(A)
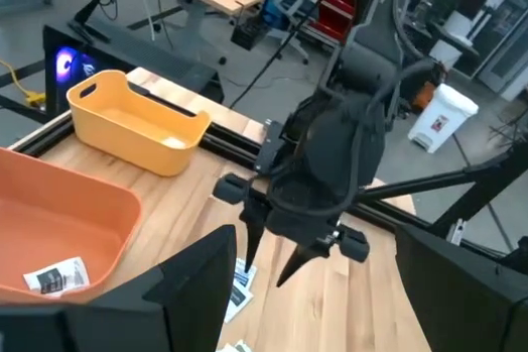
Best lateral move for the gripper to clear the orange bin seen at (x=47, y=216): right.
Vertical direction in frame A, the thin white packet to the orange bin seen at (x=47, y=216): up.
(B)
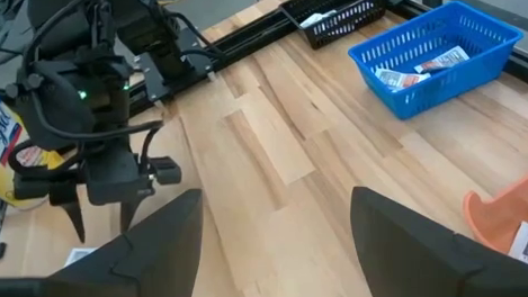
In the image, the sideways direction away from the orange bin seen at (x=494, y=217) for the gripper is left.
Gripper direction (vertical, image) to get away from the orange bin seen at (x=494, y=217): up.
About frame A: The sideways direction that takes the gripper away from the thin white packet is right.
